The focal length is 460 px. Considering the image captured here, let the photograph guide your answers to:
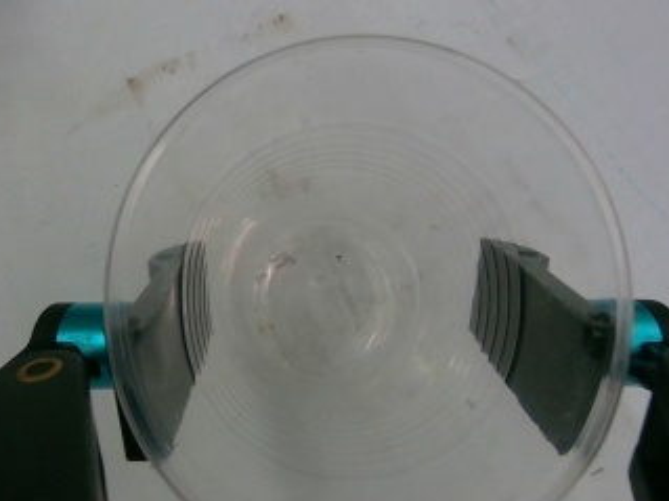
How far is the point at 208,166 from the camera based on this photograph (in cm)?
17.1

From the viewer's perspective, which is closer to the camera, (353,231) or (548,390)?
(548,390)

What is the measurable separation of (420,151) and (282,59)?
69mm

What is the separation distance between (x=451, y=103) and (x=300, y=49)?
67 millimetres

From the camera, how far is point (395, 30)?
7.91 inches

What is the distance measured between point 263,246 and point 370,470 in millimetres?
84

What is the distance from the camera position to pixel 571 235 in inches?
7.17

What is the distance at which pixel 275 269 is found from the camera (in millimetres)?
167

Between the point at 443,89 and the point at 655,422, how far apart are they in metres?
0.156

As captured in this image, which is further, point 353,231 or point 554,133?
point 554,133

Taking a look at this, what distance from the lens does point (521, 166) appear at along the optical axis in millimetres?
187

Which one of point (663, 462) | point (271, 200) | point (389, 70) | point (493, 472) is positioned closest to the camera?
point (663, 462)

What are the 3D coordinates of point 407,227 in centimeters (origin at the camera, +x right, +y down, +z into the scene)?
(2.7, -0.9, 17.5)

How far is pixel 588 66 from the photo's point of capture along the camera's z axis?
0.204 metres

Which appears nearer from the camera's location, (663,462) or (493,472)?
(663,462)

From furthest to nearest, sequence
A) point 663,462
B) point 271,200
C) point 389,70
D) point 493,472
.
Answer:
point 389,70 > point 271,200 > point 493,472 > point 663,462

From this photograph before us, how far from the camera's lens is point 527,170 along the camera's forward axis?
18.7cm

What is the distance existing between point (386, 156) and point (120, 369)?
0.138 metres

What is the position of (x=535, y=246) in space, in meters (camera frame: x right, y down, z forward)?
(0.076, -0.002, 0.179)

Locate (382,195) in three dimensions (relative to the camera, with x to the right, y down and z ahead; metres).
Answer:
(0.018, -0.021, 0.177)

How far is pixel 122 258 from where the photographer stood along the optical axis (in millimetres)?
163

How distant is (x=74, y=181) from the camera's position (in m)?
0.170

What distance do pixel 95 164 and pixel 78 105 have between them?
0.093 feet
